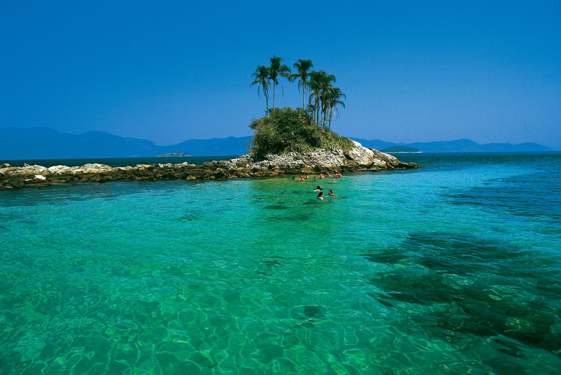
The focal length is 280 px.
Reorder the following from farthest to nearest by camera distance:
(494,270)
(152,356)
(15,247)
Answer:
(15,247), (494,270), (152,356)

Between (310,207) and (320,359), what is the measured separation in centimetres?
1159

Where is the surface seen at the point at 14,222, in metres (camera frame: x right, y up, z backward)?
(-12.55, -1.65, -13.32)

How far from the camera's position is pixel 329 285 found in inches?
259

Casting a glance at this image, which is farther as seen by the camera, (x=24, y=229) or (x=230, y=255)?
(x=24, y=229)

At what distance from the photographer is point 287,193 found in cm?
2122

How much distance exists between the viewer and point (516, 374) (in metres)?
3.87

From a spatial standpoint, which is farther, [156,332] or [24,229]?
[24,229]

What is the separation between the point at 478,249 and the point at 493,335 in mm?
4781

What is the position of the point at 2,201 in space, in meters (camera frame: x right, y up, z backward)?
(-19.27, -0.96, -19.62)

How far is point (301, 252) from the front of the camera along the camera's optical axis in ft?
28.9

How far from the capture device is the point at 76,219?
44.9 ft

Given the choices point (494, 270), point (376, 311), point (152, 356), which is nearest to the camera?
point (152, 356)

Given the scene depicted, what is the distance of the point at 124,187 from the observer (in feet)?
88.6

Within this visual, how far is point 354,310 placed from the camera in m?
5.59

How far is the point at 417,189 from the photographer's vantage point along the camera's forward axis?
898 inches

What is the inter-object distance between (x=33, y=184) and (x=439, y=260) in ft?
115

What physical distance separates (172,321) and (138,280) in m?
2.28

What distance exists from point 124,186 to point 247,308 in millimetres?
26445

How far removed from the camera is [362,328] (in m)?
5.03

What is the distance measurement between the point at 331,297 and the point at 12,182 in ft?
109

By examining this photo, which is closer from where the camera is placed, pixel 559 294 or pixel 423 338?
pixel 423 338

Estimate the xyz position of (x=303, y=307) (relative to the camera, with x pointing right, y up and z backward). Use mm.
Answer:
(457, -2431, -5711)
